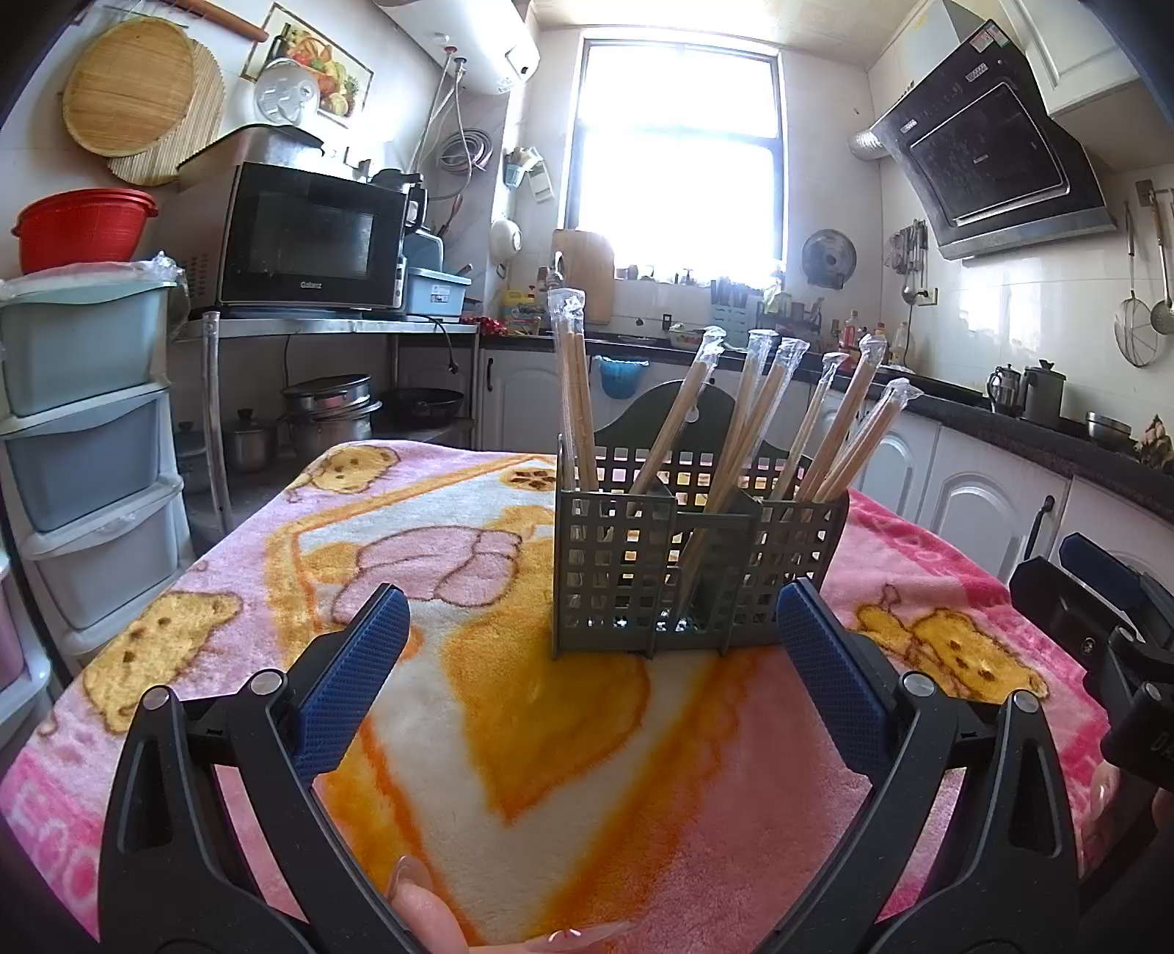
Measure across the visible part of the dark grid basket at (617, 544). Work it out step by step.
True span: about 16.6 cm
Edges: (700, 648), (702, 394)
Apparent span = sqrt((702 - 700)^2 + (648 - 394)^2) = 254 px
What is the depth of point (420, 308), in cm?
129.2
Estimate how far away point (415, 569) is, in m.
0.336
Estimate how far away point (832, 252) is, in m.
1.785
